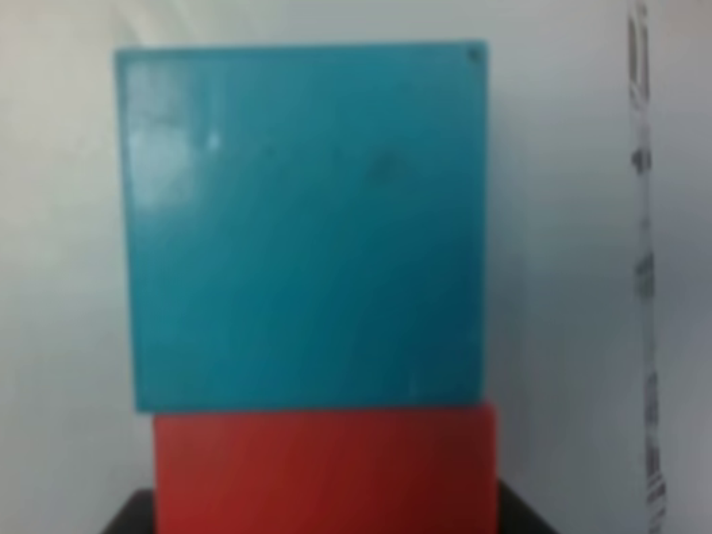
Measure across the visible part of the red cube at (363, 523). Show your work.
Real size ≈ 4.3 cm
Edge pixels: (156, 523), (496, 523)
Apparent size = 496 - 156 = 340 px
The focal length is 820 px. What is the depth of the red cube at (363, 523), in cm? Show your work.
Depth = focal length * real size / apparent size = 820 * 4.3 / 340 = 10.4 cm
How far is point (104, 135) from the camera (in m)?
0.123
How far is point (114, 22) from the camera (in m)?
0.121
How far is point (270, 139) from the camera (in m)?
0.093
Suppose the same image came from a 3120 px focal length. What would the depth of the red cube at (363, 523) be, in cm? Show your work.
Depth = focal length * real size / apparent size = 3120 * 4.3 / 340 = 39.5 cm
